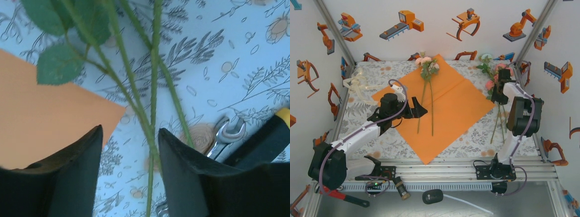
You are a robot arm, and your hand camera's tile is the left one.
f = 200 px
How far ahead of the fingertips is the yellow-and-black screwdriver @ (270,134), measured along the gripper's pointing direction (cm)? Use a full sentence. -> Depth-wise, along the approach, the yellow-and-black screwdriver @ (270,134) lies in front of the fingers by 1.9 centimetres.
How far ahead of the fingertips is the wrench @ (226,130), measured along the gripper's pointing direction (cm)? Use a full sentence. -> Depth-wise, along the approach, the wrench @ (226,130) lies in front of the fingers by 2.4 centimetres.
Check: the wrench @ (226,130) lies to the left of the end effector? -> No
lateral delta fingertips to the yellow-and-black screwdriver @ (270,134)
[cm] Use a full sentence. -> The off-center distance of the yellow-and-black screwdriver @ (270,134) from the gripper centerline is 13.5 centimetres right.
